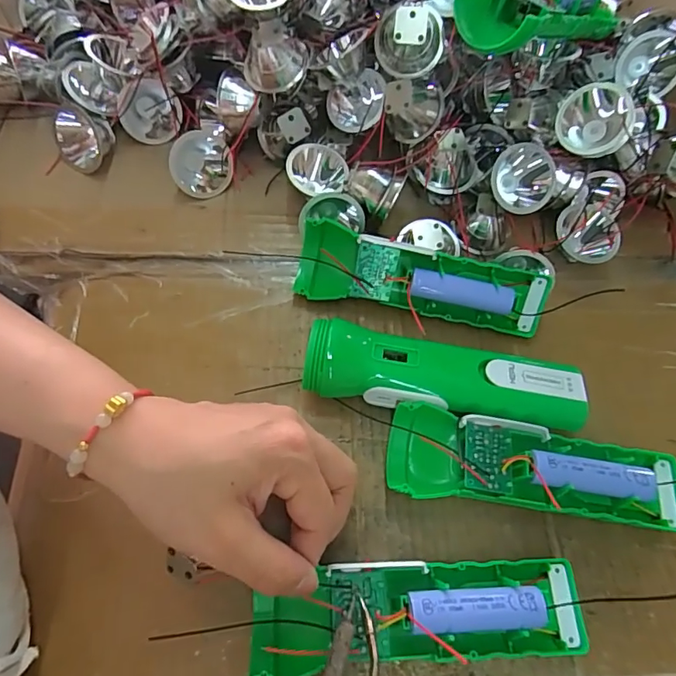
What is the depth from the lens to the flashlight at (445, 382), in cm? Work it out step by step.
Opposite edges: (305, 353), (588, 400)
Physical size across the line of sight ≈ 17.0 cm
Size in pixels = √((588 - 305)² + (400 - 353)²) = 287 px
Focal length ≈ 480 px
Depth = focal length × physical size / size in pixels = 480 × 17.0 / 287 = 28.4 cm
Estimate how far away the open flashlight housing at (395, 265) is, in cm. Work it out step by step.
Opposite edges: (301, 255), (545, 304)
Physical size across the line of sight ≈ 15.9 cm
Size in pixels = √((545 - 301)² + (304 - 255)²) = 249 px
Depth = focal length × physical size / size in pixels = 480 × 15.9 / 249 = 30.7 cm
